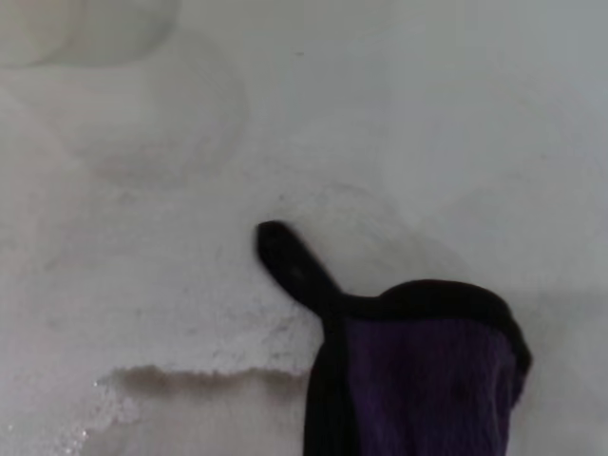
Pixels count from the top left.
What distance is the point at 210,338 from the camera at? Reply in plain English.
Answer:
Somewhere near 206 mm.
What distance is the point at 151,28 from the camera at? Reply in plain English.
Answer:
Somewhere near 234 mm.
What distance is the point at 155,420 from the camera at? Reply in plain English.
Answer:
Somewhere near 196 mm.
